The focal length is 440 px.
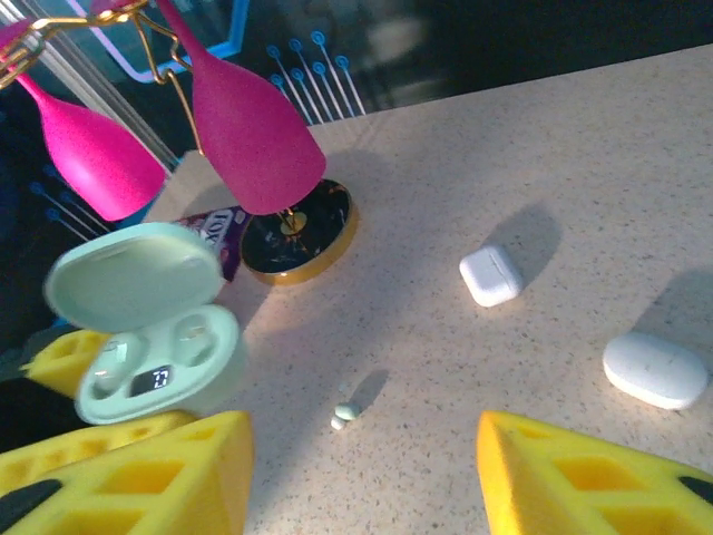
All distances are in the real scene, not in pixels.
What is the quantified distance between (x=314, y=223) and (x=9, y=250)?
46.6cm

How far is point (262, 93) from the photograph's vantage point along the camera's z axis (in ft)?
1.037

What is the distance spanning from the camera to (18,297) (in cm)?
63.3

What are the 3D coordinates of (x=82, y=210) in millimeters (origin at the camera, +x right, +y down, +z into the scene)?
(-459, -103, 721)

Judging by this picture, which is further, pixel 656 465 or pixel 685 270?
pixel 685 270

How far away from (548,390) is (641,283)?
11.7 centimetres

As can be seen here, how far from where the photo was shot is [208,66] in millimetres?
300

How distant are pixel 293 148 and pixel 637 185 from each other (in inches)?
12.48

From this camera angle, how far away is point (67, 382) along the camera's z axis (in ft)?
0.549

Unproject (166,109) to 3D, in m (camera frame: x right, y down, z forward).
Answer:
(-0.336, -0.284, 0.759)

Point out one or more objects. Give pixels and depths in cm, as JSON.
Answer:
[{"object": "white pebble-shaped case", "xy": [656, 371], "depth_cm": 28.4}, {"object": "small square white case", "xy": [490, 275], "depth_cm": 38.3}]

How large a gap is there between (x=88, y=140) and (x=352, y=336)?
0.310m

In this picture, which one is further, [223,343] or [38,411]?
[38,411]

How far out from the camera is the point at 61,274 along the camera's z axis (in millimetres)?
145

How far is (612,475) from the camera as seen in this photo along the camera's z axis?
0.069 meters

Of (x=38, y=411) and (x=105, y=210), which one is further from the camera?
(x=105, y=210)

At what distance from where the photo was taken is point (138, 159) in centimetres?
43.8

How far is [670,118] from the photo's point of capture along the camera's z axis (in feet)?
1.416
